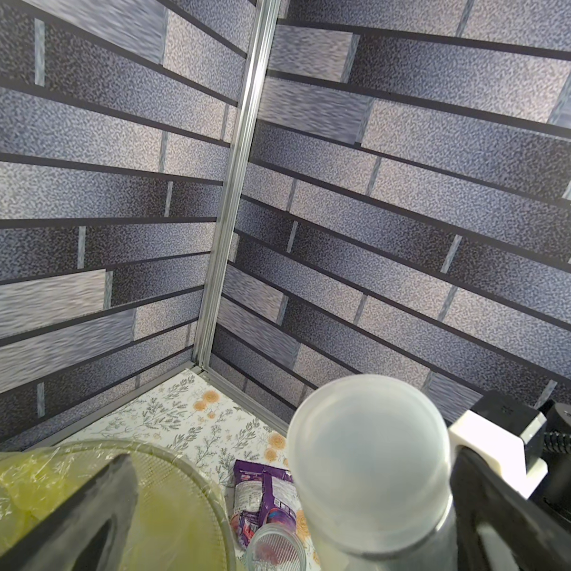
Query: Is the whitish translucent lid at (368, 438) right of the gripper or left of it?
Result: right
